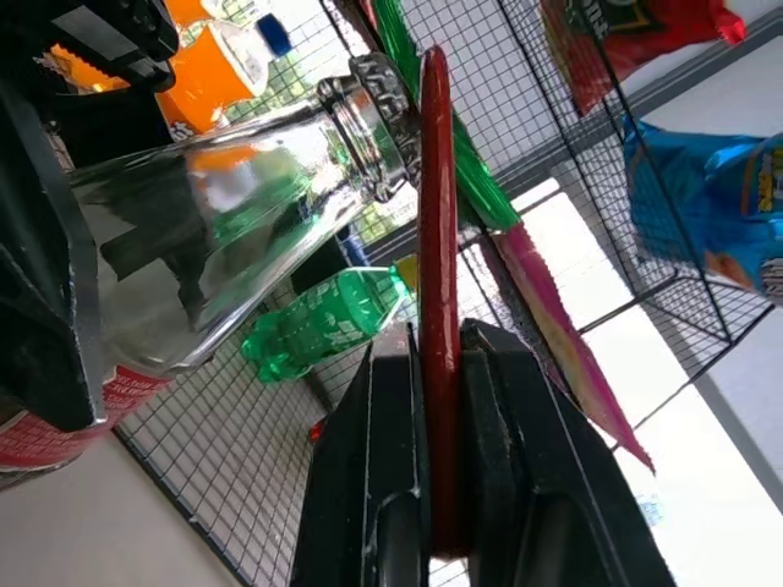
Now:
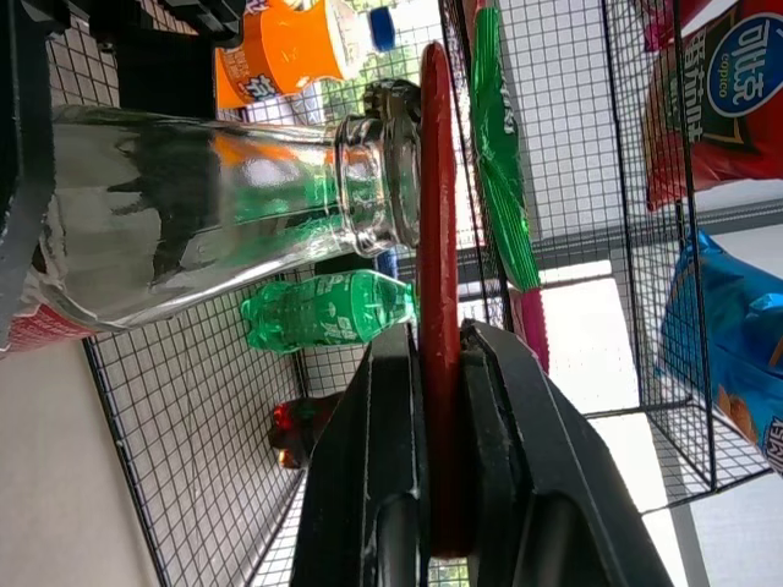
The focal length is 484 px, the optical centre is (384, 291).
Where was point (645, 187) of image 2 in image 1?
[570, 97]
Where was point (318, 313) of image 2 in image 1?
[318, 327]
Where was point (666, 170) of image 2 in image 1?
[585, 74]
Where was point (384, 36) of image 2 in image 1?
[279, 40]
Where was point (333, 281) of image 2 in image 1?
[320, 292]
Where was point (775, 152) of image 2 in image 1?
[679, 19]
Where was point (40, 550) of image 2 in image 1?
out of view
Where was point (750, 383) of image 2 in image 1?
[730, 238]
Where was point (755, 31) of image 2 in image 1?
out of view
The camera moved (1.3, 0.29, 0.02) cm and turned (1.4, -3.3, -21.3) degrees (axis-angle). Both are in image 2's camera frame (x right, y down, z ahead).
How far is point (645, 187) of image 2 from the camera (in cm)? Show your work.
Same point in image 1: (570, 97)
Lens distortion: small
With the camera's turn undone = (570, 97) rotated by (-1.4, 3.3, 21.3) degrees = (658, 192)
Disparity in x = 658 - 645 = 13 px
Pixels from centre = 658 - 384 = 274 px
Depth = (focal length * move right - pixels from centre * move ahead) / disparity = (484 * 1.3 - 274 * 0.02) / 13 = (629.2 - 5.48) / 13 = 623.72 / 13 = 48.0 cm
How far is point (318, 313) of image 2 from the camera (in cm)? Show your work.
Same point in image 1: (318, 327)
Lens distortion: small
With the camera's turn undone = (318, 327) rotated by (-1.4, 3.3, 21.3) degrees = (335, 317)
Disparity in x = 335 - 318 = 17 px
Pixels from centre = 335 - 384 = -49 px
Depth = (focal length * move right - pixels from centre * move ahead) / disparity = (484 * 1.3 - (-49) * 0.02) / 17 = (629.2 - (-0.98)) / 17 = 630.18 / 17 = 37.1 cm
